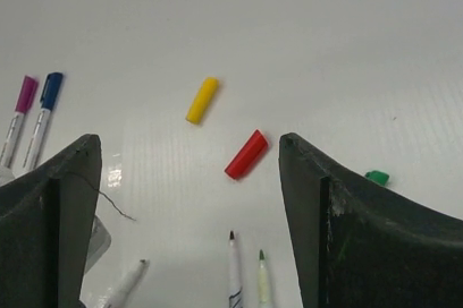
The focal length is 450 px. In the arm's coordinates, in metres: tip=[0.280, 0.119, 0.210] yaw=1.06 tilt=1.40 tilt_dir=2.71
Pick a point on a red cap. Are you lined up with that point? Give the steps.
Red cap: pixel (257, 144)
Spot straight below the gripper: (313, 237)
Offset right in the image ≈ -0.032 m
Offset up in the image ≈ 0.071 m
Image right, in the arm's axes = (cos(yaw), sin(yaw)) = (cos(1.06), sin(1.06)) = (0.489, 0.872)
Image up, in the arm's axes = (-sin(yaw), cos(yaw)) = (-0.872, 0.489)
Move = offset right × image right + offset up × image up = -0.032 × (0.489, 0.872) + 0.071 × (-0.872, 0.489) = (-0.078, 0.007) m
Goal = tip + move = (0.280, 0.119) + (-0.078, 0.007) = (0.202, 0.126) m
Distance to move = √((-0.078)² + 0.007²) = 0.078 m
Lined up (within 0.02 m)? 0.078 ≥ 0.02, so no
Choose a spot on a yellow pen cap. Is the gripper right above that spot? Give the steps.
Yellow pen cap: pixel (209, 87)
Spot straight below the gripper: (313, 237)
Offset right in the image ≈ -0.068 m
Offset up in the image ≈ 0.128 m
Image right, in the arm's axes = (cos(yaw), sin(yaw)) = (cos(1.06), sin(1.06)) = (0.489, 0.872)
Image up, in the arm's axes = (-sin(yaw), cos(yaw)) = (-0.872, 0.489)
Move = offset right × image right + offset up × image up = -0.068 × (0.489, 0.872) + 0.128 × (-0.872, 0.489) = (-0.145, 0.003) m
Goal = tip + move = (0.280, 0.119) + (-0.145, 0.003) = (0.135, 0.122) m
Distance to move = √((-0.145)² + 0.003²) = 0.145 m
Lined up (within 0.02 m)? 0.145 ≥ 0.02, so no
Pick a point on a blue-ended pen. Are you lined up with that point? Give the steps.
Blue-ended pen: pixel (55, 78)
Spot straight below the gripper: (313, 237)
Offset right in the image ≈ -0.238 m
Offset up in the image ≈ 0.176 m
Image right, in the arm's axes = (cos(yaw), sin(yaw)) = (cos(1.06), sin(1.06)) = (0.489, 0.872)
Image up, in the arm's axes = (-sin(yaw), cos(yaw)) = (-0.872, 0.489)
Move = offset right × image right + offset up × image up = -0.238 × (0.489, 0.872) + 0.176 × (-0.872, 0.489) = (-0.270, -0.121) m
Goal = tip + move = (0.280, 0.119) + (-0.270, -0.121) = (0.010, -0.002) m
Distance to move = √((-0.270)² + (-0.121)²) = 0.296 m
Lined up (within 0.02 m)? 0.296 ≥ 0.02, so no
